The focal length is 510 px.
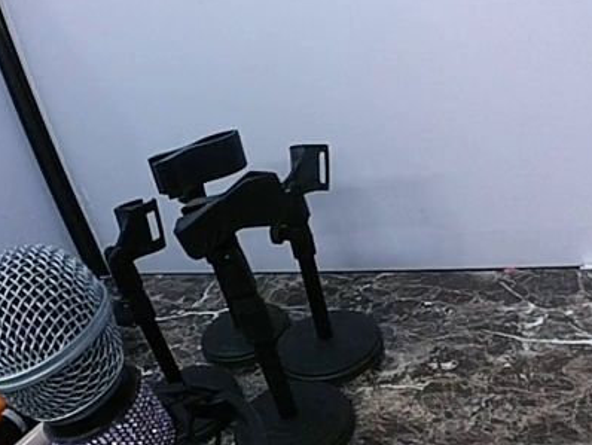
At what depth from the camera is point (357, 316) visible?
545 millimetres

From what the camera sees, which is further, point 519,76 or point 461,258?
point 461,258

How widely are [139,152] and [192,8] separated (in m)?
0.257

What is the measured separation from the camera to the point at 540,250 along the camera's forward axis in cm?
57.8

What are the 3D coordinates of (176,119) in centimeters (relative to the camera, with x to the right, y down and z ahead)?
(-17.1, -15.0, 71.4)

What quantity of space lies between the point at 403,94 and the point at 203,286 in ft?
1.309

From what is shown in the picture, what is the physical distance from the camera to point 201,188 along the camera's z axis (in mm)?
511

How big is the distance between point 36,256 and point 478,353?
0.425m

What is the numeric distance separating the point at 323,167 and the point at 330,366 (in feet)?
0.635

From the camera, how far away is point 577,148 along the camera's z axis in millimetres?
509

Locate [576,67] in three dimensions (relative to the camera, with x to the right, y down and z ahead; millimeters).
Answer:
(300, -166, 473)

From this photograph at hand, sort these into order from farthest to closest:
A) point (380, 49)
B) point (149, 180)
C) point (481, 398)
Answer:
1. point (149, 180)
2. point (380, 49)
3. point (481, 398)

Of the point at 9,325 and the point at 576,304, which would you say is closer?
the point at 9,325

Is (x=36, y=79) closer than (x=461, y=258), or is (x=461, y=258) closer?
(x=461, y=258)

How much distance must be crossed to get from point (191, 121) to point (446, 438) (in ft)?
1.745

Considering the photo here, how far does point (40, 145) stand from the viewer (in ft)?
2.738

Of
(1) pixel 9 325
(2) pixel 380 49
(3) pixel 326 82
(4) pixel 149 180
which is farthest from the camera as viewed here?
(4) pixel 149 180

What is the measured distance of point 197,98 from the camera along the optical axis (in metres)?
0.684

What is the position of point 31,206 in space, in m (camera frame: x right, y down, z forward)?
(-0.472, -0.035, 0.831)

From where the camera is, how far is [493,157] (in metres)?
0.556

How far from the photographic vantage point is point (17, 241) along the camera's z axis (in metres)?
0.797

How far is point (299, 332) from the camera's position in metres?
0.546

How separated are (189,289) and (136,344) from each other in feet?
0.442
